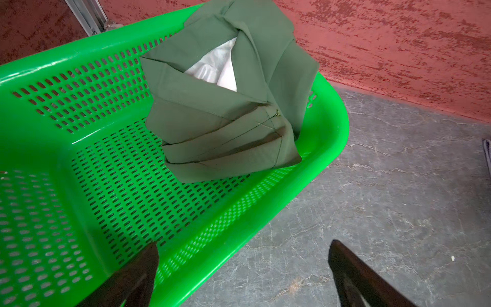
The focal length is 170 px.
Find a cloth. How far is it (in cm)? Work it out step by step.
Position in the image: (227, 132)
Endpoints: (152, 95), (312, 81)
Size in the image = sqrt((312 - 152)^2 + (95 - 81)^2) = 161 px
True size ≈ 20.6 cm
Depth = focal length * true size / size in the image = 170 * 20.6 / 161 = 21.8 cm
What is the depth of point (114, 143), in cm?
25.0
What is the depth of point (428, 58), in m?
0.318
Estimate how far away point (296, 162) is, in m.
0.208
